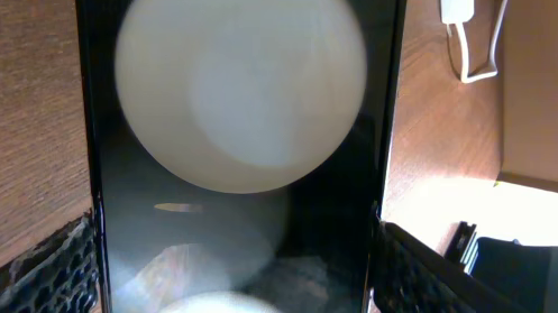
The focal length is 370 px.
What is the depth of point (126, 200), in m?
0.088
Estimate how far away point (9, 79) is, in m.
0.130
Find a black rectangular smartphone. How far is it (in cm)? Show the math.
Pixel: (263, 245)
Edge pixels: (85, 111), (393, 111)
Size in pixels = 393 - 85 = 308 px
Actual size ≈ 7.3 cm
Distance from the camera = focal length · actual size / size in pixels = 370 · 7.3 / 308 = 8.8 cm
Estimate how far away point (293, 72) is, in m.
0.084
